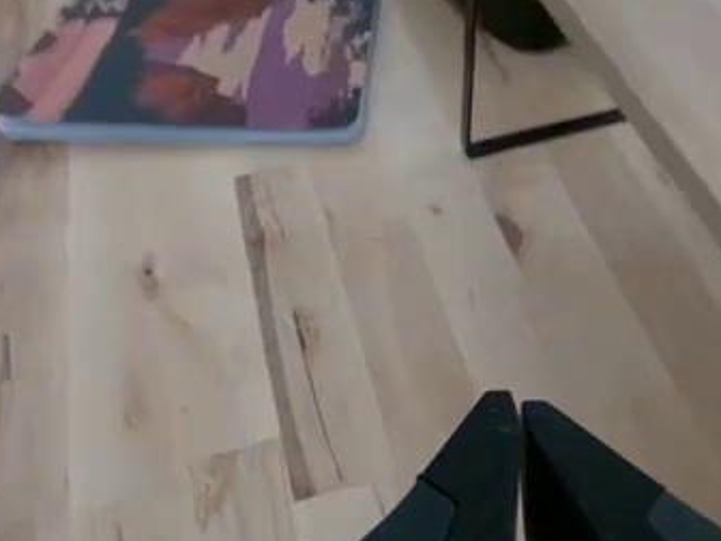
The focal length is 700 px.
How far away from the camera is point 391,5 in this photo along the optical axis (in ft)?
1.641

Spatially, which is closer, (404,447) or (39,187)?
(404,447)

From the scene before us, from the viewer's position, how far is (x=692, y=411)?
11.40 inches

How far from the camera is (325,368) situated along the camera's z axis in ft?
1.070

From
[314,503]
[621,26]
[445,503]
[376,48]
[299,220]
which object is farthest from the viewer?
[376,48]

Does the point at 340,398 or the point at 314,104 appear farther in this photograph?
the point at 314,104

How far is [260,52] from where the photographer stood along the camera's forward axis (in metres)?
0.467

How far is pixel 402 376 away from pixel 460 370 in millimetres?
27

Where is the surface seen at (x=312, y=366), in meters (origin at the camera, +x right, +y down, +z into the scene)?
(-0.021, 0.045, 0.328)

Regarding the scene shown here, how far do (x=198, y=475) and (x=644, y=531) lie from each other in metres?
0.267

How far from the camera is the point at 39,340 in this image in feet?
1.165

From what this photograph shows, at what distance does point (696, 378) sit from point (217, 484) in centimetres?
21.7

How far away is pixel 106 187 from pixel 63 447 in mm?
158

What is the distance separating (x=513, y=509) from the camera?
0.067 metres

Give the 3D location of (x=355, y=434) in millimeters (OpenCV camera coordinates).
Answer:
(-1, 72, 304)

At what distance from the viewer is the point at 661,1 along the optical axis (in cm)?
23.0

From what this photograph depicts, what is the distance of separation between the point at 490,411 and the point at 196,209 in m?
0.325

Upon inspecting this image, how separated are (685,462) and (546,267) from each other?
4.63 inches

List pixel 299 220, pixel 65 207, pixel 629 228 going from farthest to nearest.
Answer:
pixel 65 207 > pixel 299 220 > pixel 629 228

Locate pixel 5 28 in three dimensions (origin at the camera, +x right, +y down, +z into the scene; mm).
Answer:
(-242, -165, 523)

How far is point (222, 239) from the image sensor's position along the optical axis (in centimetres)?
38.2

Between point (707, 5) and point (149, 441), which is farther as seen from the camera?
point (149, 441)

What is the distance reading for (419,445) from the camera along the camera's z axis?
0.297 meters
